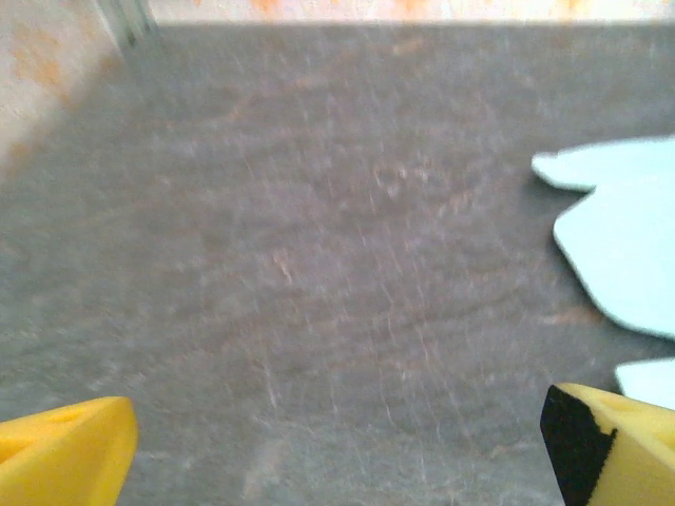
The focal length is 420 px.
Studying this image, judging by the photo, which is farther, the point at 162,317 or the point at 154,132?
the point at 154,132

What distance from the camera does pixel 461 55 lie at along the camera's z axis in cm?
35.4

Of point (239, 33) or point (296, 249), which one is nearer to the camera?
point (296, 249)

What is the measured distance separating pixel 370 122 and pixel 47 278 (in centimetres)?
23.4

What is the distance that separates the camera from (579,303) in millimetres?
203

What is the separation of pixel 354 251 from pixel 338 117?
12.9cm

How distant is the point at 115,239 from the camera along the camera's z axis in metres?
0.256

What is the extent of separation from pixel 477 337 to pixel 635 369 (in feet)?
0.213

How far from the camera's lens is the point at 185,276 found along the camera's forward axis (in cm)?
23.4

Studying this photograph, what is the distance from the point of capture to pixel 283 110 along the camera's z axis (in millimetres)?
325

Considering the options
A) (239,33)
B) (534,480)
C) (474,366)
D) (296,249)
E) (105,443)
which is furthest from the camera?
(239,33)

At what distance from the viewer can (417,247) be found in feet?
0.763

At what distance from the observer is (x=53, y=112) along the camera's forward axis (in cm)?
36.9

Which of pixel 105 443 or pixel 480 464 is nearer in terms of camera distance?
pixel 105 443

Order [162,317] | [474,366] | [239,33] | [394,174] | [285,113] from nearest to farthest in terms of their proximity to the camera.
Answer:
[474,366] → [162,317] → [394,174] → [285,113] → [239,33]

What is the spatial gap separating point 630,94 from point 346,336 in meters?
0.281

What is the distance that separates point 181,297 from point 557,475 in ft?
0.631

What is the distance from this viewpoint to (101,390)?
0.646 ft

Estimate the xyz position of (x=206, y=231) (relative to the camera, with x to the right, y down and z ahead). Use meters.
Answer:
(-0.077, -0.014, 0.254)

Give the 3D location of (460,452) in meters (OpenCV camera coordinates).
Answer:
(0.052, 0.081, 0.167)

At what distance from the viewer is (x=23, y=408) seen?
0.195m

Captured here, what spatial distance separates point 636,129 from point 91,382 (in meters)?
0.363

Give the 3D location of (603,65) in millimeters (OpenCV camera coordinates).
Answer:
(216, -150, 327)
